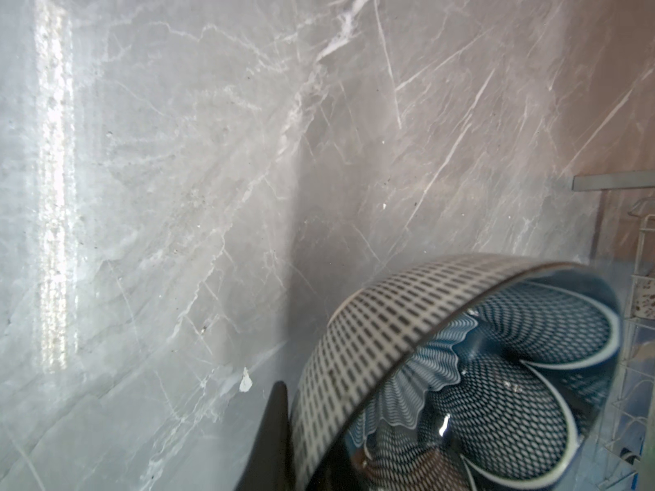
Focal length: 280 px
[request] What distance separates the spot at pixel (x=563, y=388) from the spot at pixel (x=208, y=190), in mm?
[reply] ~163 mm
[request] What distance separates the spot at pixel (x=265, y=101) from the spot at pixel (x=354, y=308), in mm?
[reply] ~109 mm
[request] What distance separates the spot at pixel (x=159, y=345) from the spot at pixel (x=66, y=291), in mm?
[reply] ~45 mm
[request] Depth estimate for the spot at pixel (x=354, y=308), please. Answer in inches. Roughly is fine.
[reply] ~3 in
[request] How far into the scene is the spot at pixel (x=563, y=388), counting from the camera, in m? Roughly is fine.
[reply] ~0.11 m
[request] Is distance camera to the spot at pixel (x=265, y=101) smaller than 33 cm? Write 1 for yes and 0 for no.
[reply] 1
